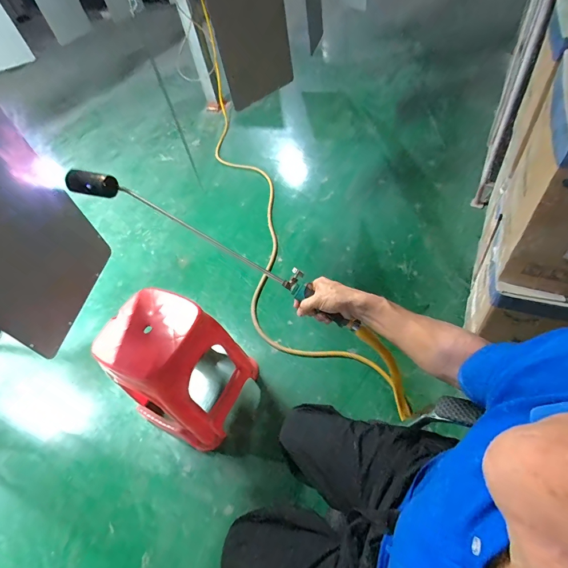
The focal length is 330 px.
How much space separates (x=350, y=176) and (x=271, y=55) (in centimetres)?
72.1

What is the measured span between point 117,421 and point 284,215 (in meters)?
1.266

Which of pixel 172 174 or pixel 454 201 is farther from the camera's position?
pixel 172 174

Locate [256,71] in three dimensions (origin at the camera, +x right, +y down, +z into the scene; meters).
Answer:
(-0.124, -0.950, 1.468)

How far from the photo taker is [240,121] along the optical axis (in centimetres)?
248.4

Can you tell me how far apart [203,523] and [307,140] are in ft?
7.508

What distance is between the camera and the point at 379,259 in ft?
5.148

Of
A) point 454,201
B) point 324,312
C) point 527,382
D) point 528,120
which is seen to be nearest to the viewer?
point 527,382

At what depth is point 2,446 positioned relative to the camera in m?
1.282

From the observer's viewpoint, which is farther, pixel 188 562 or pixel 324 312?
pixel 188 562

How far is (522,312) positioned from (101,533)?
4.640 ft

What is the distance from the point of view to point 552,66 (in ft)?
2.368

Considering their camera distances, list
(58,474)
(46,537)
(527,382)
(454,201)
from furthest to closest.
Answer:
(454,201)
(58,474)
(46,537)
(527,382)

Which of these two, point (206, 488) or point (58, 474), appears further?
point (58, 474)

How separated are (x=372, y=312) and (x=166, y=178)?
6.820 feet

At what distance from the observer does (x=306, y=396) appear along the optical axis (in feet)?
4.199

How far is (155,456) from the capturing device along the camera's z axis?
1178 mm

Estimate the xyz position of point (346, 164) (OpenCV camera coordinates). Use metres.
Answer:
(0.391, -0.745, 2.058)

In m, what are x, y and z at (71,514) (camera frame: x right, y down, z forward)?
(-0.719, 0.779, 1.115)

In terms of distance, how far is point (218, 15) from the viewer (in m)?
1.305

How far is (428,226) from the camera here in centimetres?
161.7

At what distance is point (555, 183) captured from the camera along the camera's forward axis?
23.30 inches

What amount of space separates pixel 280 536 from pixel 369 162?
1807 millimetres
